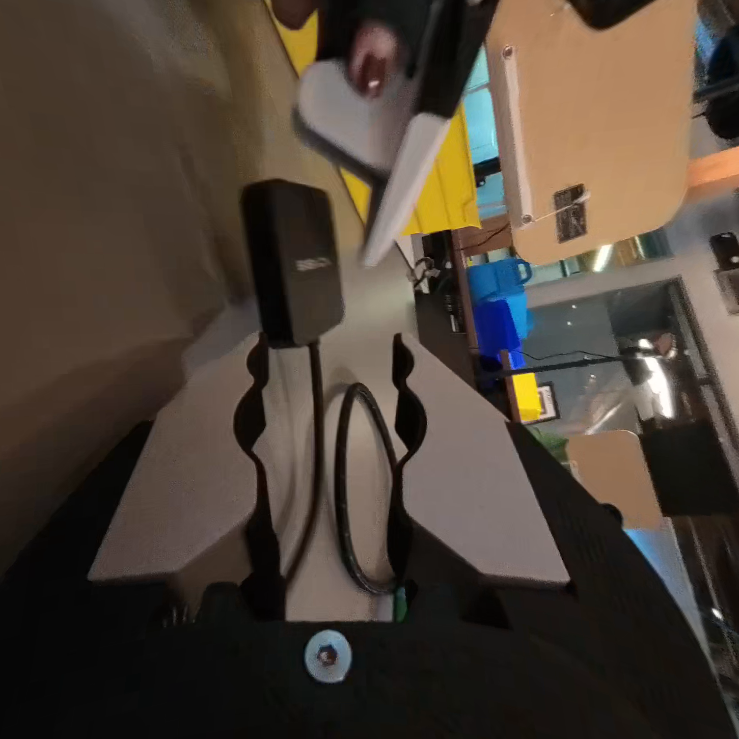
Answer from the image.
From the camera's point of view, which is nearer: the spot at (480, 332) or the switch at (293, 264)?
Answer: Looks like the switch at (293, 264).
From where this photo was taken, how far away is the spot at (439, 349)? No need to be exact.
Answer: Around 71 centimeters.
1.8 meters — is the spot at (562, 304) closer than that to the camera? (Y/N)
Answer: N.
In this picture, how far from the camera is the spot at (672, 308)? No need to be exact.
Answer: Around 388 centimeters.
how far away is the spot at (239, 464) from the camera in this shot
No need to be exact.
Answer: About 8 centimeters from the camera.
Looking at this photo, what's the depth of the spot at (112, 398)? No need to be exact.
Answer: 10 centimeters.
